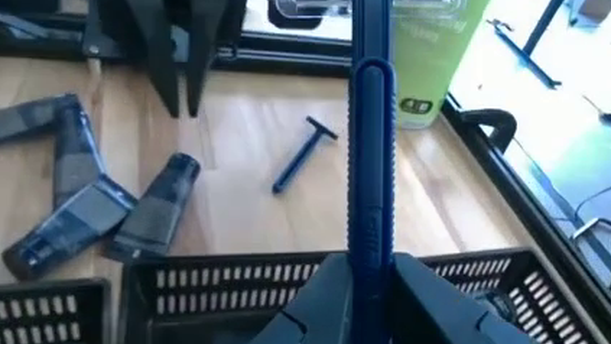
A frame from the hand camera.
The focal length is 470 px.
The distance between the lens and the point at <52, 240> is 12.6 inches.
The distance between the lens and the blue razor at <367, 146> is 3.9 inches.
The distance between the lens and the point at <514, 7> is 147.5 inches.
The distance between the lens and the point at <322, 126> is 19.7 inches.
